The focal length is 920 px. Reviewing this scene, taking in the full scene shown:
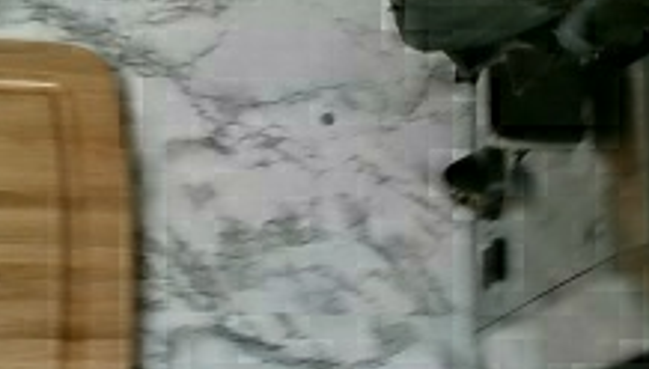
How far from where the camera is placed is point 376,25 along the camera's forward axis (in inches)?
16.48

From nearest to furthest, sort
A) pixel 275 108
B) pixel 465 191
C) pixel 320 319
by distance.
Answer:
pixel 465 191, pixel 320 319, pixel 275 108

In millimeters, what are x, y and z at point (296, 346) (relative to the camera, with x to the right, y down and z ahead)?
(-12, 66, 372)

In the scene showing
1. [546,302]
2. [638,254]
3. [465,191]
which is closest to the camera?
[638,254]

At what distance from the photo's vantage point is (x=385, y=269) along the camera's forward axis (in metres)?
0.385

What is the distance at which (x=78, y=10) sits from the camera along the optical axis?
409 mm

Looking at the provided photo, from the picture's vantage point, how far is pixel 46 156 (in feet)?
1.206

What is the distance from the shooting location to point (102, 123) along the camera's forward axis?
1.225 feet

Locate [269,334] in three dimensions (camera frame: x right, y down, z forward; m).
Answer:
(-0.022, 0.061, 0.372)

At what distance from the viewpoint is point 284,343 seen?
37.1cm

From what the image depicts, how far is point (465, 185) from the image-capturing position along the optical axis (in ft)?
1.099

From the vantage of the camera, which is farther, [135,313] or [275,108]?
[275,108]

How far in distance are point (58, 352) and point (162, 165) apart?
90 mm

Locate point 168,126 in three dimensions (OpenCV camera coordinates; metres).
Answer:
(-0.067, -0.025, 0.396)

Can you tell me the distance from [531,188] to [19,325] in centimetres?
19.6

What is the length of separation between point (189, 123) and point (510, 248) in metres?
0.155

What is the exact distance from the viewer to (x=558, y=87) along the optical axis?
0.248 metres

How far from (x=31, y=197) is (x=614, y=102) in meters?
0.226

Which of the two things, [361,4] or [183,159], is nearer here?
[183,159]

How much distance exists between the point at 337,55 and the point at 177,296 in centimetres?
12.9

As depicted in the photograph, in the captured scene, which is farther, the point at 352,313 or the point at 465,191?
the point at 352,313

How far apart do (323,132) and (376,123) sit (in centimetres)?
2.4

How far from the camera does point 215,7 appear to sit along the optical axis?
414mm
